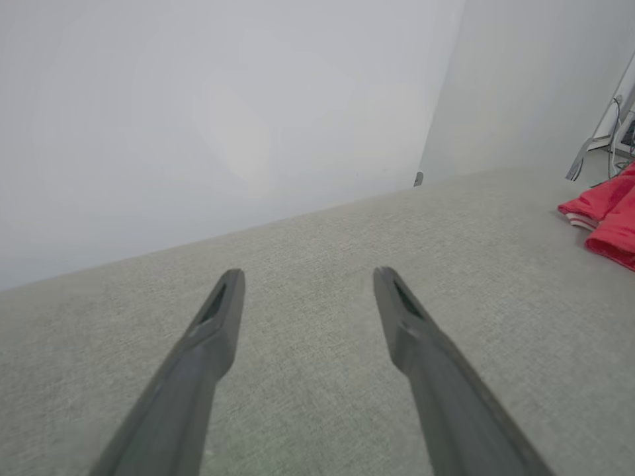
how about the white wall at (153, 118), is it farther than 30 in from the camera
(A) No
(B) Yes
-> A
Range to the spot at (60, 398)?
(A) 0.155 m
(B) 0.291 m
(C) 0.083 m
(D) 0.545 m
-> A
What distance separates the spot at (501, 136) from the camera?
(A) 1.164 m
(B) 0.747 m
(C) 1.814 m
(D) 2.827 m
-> B
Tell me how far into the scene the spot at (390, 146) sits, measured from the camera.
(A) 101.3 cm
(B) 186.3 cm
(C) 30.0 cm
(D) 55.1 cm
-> D
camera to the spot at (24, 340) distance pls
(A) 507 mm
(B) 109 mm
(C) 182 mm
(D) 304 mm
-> C
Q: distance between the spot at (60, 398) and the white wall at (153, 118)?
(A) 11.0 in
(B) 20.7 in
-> A
